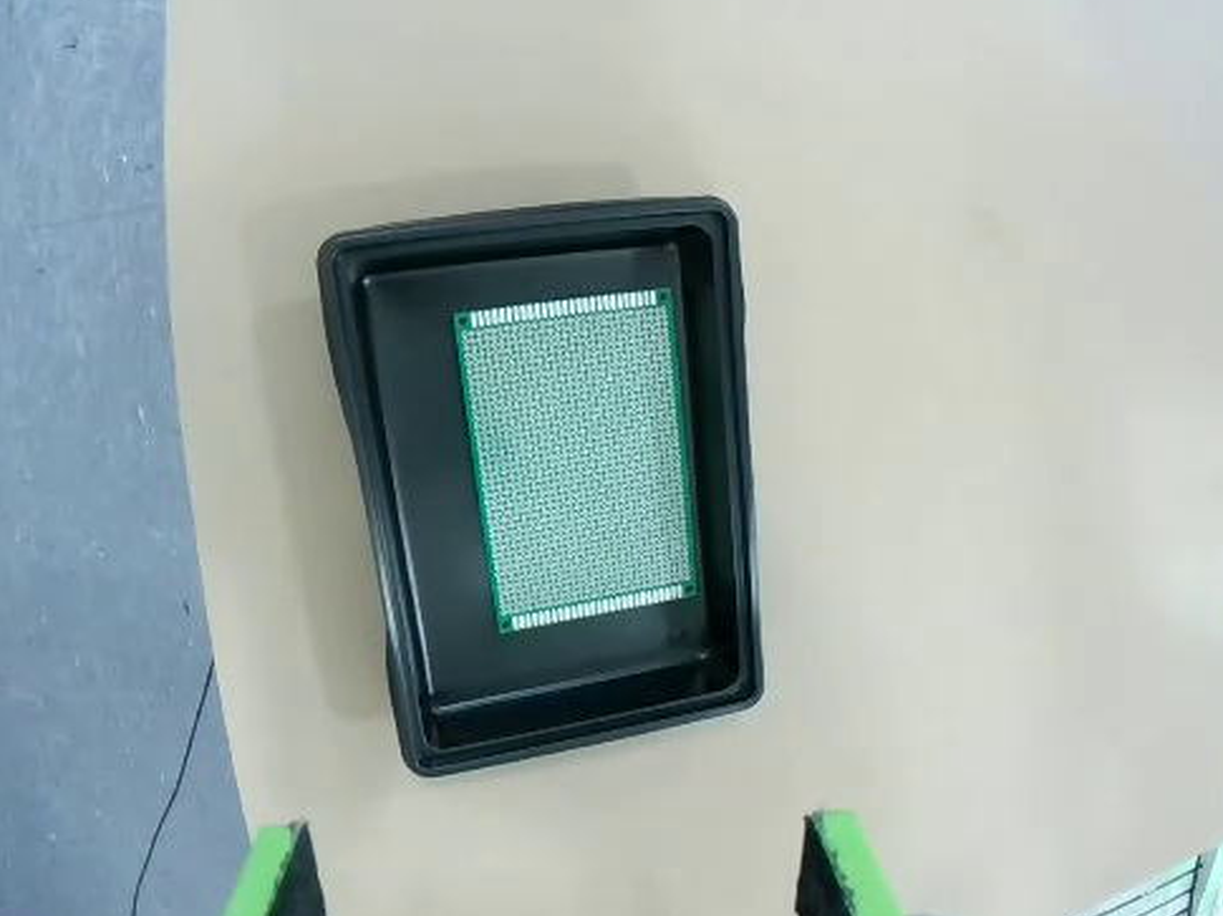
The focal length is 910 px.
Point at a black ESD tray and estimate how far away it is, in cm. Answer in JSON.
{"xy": [485, 695], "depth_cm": 34.6}
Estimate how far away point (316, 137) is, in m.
0.280
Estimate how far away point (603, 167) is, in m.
0.306
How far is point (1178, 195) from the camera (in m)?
0.371
